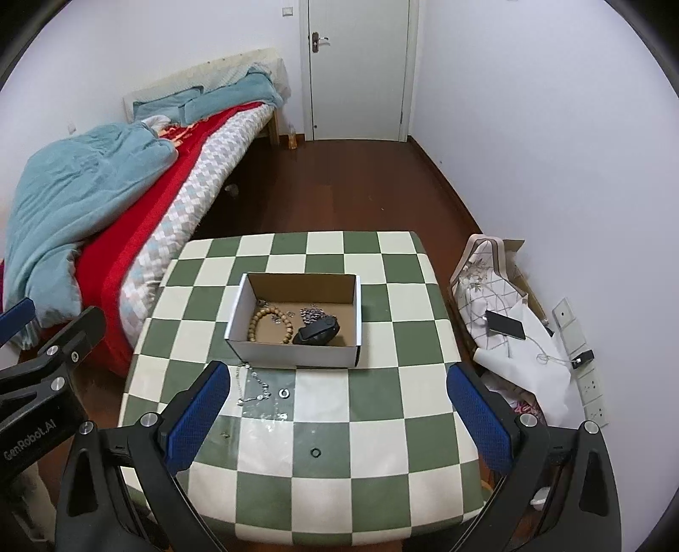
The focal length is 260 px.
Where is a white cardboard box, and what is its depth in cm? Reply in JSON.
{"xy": [335, 294], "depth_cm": 43.3}
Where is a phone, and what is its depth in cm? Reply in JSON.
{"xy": [500, 325], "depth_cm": 68.7}
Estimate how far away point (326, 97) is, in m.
1.80
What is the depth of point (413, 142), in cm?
202.0
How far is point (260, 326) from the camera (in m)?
0.42
